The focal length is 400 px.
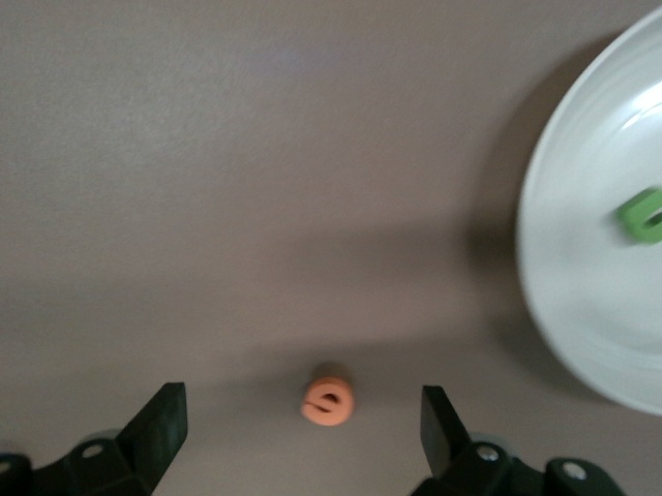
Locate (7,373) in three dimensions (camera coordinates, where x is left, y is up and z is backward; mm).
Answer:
(183, -70, -222)

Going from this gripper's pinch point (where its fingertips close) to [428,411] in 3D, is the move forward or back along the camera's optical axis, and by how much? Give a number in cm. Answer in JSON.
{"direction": "back", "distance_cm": 3.0}

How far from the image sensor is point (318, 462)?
0.760 feet

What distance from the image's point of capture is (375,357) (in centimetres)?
21.9

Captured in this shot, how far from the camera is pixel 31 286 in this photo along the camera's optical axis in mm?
213

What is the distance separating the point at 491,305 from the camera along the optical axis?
212 millimetres

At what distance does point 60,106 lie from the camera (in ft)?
0.643

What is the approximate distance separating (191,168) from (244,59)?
5.9 centimetres

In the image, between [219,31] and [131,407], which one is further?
[131,407]

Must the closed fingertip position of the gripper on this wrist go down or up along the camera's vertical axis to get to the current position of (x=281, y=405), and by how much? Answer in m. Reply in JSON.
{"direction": "down", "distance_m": 0.028}

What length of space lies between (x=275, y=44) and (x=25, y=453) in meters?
0.268

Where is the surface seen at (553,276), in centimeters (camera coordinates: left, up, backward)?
(-11.1, -1.4, -20.1)

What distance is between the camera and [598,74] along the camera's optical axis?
6.82 inches

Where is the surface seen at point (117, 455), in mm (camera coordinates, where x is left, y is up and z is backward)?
(58, -55, -106)

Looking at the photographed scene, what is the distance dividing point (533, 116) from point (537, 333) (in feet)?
0.371

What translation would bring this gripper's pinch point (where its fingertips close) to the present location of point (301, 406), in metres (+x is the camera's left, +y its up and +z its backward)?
(0.007, -0.029, -0.061)

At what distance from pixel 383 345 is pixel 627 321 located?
0.129m

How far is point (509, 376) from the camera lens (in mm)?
220

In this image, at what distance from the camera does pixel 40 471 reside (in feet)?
0.346

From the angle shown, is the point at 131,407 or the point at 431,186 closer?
the point at 431,186

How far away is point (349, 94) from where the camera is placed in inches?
7.63

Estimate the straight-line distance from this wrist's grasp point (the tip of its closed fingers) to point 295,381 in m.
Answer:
0.061

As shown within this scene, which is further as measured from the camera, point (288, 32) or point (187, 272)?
point (187, 272)

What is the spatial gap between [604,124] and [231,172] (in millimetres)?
182
